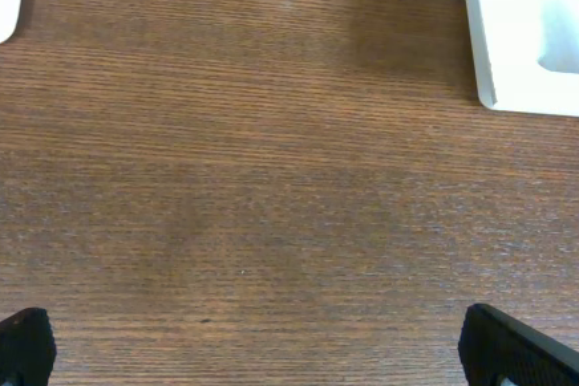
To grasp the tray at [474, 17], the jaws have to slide right.
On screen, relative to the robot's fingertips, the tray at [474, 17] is higher.
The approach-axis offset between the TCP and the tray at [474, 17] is 10.6 cm.
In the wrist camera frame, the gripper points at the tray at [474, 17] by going up.
